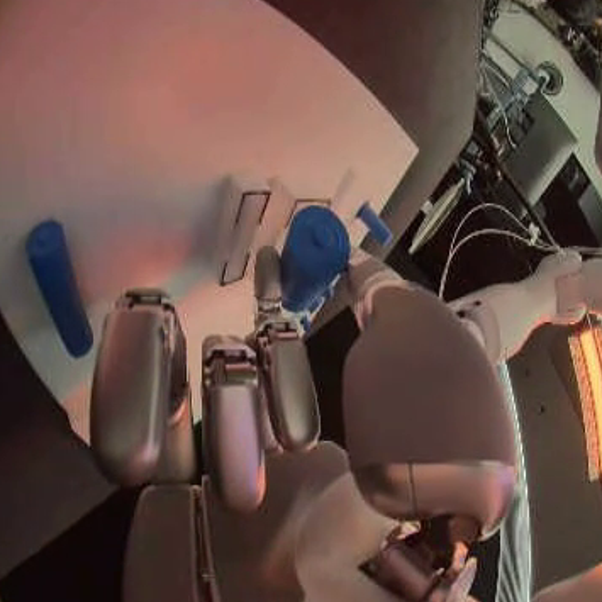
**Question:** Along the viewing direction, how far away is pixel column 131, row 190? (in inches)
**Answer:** 2.9 inches

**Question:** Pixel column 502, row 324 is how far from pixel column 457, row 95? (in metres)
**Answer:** 0.301 metres

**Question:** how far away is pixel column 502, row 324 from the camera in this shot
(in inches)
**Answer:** 11.2 inches

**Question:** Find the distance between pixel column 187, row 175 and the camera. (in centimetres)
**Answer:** 9.0 centimetres

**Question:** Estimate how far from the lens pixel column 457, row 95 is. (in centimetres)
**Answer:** 24.1 centimetres

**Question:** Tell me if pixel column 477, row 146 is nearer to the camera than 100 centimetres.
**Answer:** yes

